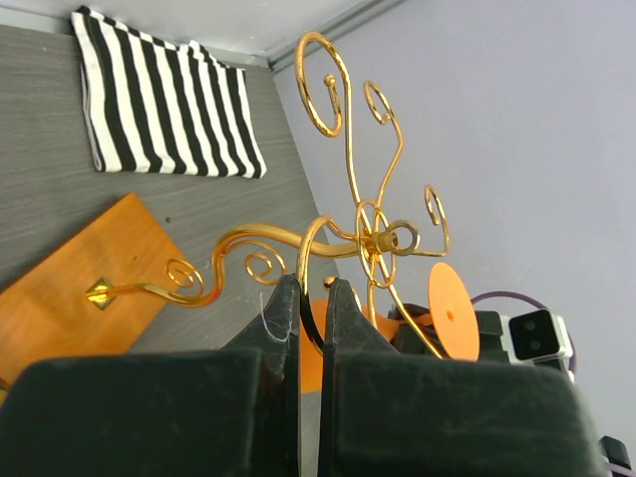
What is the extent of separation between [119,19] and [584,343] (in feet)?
2.973

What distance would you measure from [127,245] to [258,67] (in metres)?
0.475

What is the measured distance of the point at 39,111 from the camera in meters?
0.401

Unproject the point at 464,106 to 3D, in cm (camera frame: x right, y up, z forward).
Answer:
(25.9, 23.2, 69.1)

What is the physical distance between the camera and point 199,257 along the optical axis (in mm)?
532

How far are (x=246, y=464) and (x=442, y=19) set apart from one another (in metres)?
0.779

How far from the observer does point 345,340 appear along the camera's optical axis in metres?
0.085

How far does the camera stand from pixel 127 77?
0.488 metres

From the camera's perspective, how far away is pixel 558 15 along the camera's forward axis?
59.6cm

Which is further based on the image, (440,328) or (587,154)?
(587,154)

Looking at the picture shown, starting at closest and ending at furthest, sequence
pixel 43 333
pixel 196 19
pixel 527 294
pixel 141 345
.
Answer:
1. pixel 43 333
2. pixel 141 345
3. pixel 196 19
4. pixel 527 294

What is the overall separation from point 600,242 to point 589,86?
0.252 m

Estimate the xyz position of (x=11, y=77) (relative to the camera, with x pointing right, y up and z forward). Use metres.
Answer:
(-0.304, 0.159, 0.386)

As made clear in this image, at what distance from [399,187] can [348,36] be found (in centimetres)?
30.5

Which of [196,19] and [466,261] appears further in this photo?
[466,261]

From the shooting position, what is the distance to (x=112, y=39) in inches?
18.90

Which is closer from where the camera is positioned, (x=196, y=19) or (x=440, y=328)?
(x=440, y=328)

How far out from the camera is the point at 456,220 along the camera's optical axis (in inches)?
29.68

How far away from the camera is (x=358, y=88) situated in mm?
769

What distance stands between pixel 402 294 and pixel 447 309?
1.929ft

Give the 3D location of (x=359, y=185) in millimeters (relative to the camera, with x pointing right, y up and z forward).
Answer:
(87, 111, 825)

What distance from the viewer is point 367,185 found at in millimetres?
817

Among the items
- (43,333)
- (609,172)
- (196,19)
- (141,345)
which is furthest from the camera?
(609,172)
